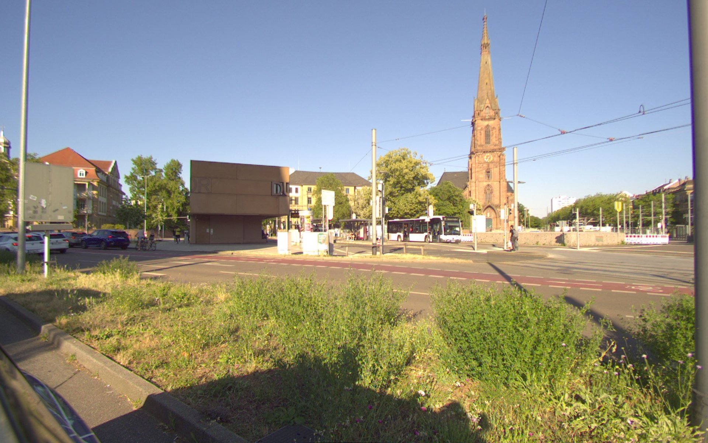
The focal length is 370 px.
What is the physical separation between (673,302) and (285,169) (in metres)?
32.3

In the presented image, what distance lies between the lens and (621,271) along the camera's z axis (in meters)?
13.6

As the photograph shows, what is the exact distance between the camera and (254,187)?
3535cm

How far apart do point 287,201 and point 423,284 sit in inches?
1091

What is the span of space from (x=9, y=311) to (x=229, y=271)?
7.72 m

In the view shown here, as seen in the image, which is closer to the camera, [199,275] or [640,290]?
[640,290]

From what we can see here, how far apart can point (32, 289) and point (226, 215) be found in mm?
26430

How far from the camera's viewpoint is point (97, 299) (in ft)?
24.4

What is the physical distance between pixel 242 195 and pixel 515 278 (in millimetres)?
28163

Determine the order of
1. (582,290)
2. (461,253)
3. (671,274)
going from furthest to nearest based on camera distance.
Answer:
(461,253) > (671,274) > (582,290)

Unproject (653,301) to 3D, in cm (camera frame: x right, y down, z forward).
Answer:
(648, 167, 783)

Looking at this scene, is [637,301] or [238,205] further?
[238,205]

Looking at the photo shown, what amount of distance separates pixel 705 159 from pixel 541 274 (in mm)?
11126

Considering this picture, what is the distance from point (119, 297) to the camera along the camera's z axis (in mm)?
7962

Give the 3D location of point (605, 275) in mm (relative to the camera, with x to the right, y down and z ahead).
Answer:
(8711, 1822, 12486)

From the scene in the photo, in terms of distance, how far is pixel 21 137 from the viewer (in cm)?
1192

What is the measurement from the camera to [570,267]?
50.6 feet

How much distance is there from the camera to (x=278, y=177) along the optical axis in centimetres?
3628

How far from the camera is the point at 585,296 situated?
8.37 metres

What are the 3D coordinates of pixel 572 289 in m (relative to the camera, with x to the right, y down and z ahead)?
(5.68, 1.70, 9.32)

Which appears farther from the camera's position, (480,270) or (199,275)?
(480,270)

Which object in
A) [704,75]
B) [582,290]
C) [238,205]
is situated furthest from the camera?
[238,205]

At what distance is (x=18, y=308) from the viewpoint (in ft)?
20.7
